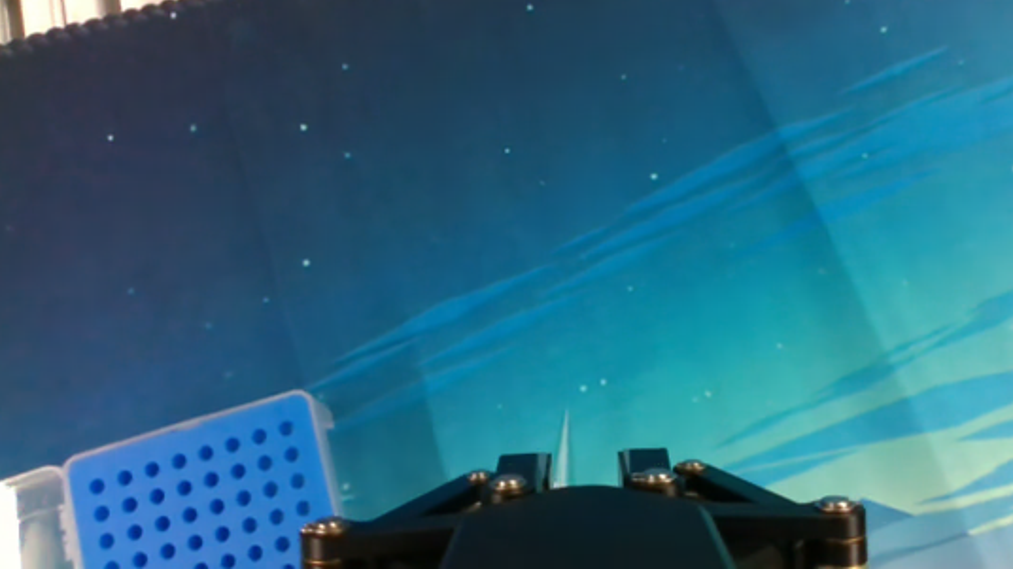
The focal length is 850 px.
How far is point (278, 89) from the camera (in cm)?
36.3
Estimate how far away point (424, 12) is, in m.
0.38
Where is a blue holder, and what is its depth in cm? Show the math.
Location: (195, 496)
Edges: (72, 509), (331, 475)
Size in the image = √((331 − 72)² + (509 − 475)²) = 261 px
Real size ≈ 8.4 cm
Distance = focal length × real size ÷ size in the image = 850 × 8.4 ÷ 261 = 27.4 cm
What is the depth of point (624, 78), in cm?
37.7
